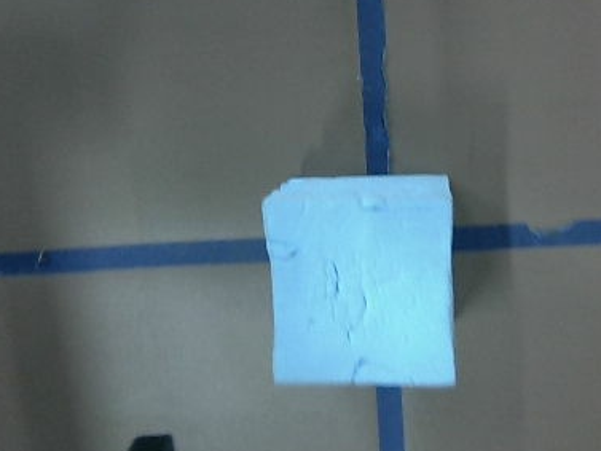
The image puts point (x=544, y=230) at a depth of 275 millimetres.
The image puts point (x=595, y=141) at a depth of 265 millimetres.
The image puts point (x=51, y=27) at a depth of 289 millimetres.
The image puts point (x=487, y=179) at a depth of 274 millimetres.
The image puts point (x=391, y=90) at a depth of 273 millimetres.
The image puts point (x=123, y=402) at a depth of 319 millimetres.
